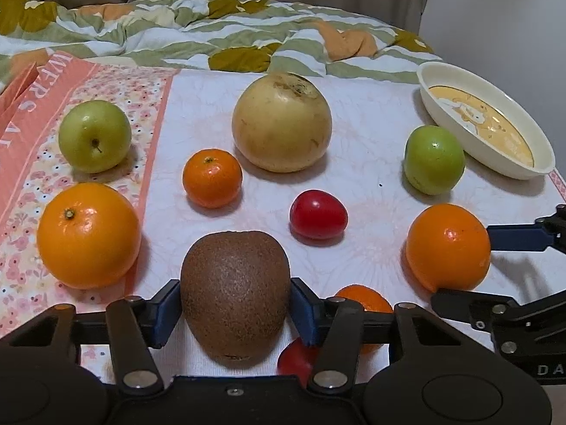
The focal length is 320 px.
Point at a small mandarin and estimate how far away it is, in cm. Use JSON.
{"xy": [212, 177], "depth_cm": 18.9}
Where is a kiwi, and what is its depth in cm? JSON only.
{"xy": [235, 284], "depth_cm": 12.8}
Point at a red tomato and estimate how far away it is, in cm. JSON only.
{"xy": [318, 213], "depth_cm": 17.9}
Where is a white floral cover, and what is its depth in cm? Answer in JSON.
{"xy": [365, 171], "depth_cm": 23.3}
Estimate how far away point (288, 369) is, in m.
0.125
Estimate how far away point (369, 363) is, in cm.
14.3
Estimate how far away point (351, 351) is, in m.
0.073
